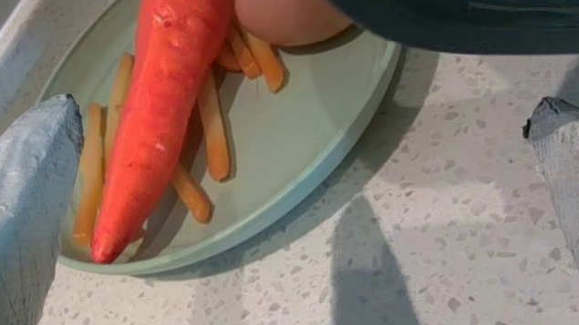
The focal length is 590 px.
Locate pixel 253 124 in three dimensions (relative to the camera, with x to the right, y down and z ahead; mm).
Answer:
(-16, -17, 254)

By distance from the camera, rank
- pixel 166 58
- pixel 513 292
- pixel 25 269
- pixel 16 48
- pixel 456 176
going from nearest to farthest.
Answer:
pixel 25 269 < pixel 513 292 < pixel 456 176 < pixel 166 58 < pixel 16 48

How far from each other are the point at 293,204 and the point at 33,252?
0.370 ft

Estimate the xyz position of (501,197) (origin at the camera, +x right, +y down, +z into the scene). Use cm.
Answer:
(6.5, 1.0, 18.5)

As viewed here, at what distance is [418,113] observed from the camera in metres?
0.220

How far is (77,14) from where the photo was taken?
38.9cm

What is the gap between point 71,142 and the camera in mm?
116

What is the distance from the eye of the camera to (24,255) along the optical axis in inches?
3.67

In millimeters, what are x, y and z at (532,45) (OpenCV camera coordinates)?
(36, -17, 89)

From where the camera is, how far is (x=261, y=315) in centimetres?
20.5

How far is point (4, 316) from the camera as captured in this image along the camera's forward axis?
3.41 inches

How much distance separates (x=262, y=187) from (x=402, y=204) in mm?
56

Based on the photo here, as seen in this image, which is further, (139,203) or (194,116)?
(194,116)

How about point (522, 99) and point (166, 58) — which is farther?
point (166, 58)

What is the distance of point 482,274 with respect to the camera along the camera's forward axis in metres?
0.176

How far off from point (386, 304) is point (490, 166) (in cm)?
5.6

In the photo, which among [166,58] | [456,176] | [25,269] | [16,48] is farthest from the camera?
[16,48]

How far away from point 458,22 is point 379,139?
0.140 metres

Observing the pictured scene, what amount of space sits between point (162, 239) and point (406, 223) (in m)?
0.101

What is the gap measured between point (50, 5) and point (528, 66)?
0.296 meters

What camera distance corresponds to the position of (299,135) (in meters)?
0.237

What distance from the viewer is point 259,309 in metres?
0.207

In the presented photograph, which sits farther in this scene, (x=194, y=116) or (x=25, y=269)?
(x=194, y=116)
